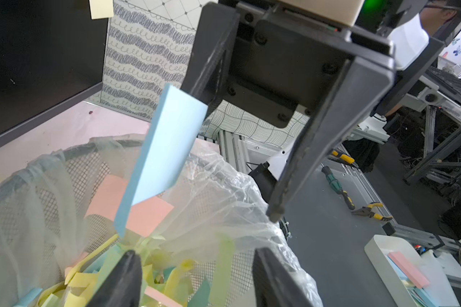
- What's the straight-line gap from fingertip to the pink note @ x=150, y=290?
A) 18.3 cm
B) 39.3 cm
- A
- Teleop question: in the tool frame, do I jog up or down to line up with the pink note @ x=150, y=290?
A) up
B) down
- B
